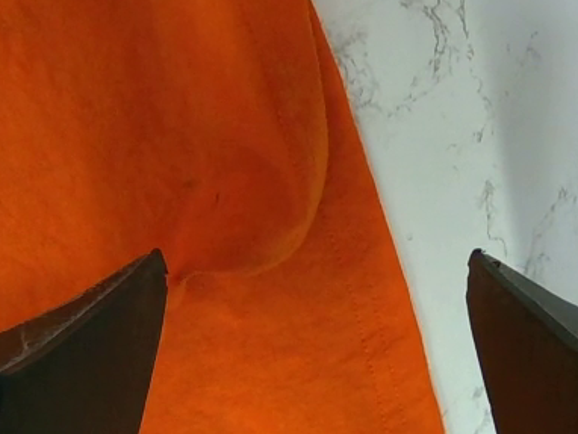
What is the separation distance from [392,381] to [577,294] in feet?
0.265

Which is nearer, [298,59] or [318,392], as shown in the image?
[298,59]

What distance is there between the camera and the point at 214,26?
0.170 metres

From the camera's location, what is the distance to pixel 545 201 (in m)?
0.212

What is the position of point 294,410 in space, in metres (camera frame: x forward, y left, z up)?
(0.204, -0.002, -0.066)

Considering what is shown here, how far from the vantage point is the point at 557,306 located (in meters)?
0.106

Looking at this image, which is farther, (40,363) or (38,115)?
(38,115)

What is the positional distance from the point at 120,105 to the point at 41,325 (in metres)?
0.086

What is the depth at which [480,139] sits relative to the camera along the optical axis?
20.2 cm

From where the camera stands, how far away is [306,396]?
20.4cm

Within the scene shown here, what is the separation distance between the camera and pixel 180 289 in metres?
0.187

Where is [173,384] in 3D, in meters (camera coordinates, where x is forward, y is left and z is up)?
(0.194, 0.037, -0.053)

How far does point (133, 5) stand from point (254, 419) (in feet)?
0.447

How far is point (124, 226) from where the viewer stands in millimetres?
179

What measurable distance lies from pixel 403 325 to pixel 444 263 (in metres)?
0.026

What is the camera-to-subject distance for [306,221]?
0.188 metres

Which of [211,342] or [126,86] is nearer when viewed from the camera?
[126,86]

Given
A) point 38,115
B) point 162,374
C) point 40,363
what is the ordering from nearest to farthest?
point 40,363 → point 38,115 → point 162,374

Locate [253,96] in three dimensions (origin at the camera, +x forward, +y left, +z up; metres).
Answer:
(0.177, 0.011, 0.036)

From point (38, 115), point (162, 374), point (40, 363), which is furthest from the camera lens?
point (162, 374)

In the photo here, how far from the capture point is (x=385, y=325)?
0.204 metres

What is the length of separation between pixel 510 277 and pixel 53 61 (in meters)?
0.132
